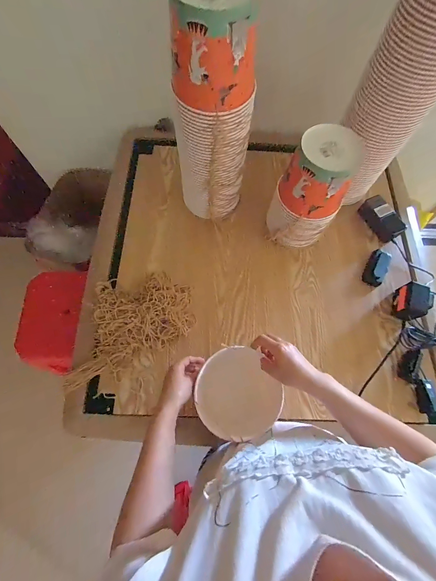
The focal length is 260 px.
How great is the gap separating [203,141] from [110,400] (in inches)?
23.34

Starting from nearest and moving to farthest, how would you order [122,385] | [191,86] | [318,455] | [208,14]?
[318,455] < [208,14] < [191,86] < [122,385]

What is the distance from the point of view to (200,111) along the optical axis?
0.477m

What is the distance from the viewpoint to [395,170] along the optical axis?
880 millimetres

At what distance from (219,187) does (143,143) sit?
36.9 cm

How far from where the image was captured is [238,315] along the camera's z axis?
2.209ft

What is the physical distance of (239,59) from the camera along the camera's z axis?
415mm

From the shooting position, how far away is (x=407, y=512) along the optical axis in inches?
8.87

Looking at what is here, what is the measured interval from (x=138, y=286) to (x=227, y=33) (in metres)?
0.515

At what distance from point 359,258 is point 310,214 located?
0.791 ft

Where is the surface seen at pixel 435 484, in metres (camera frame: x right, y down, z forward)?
(0.215, 0.192, 0.260)

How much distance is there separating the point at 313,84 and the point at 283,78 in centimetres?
8.3

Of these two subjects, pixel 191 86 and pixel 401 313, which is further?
pixel 401 313

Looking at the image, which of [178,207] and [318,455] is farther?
[178,207]

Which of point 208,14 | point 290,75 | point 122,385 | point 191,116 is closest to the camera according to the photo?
point 208,14

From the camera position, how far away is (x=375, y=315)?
2.242ft

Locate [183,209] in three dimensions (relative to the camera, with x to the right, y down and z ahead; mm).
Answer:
(-100, -234, 764)

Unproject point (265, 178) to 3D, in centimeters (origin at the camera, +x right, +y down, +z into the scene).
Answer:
(15.8, -37.3, 88.0)

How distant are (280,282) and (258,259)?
8.8 centimetres

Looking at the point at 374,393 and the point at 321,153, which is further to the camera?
the point at 374,393

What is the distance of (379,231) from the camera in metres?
0.764

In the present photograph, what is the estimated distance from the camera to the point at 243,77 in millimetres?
442

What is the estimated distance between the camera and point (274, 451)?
14.96 inches
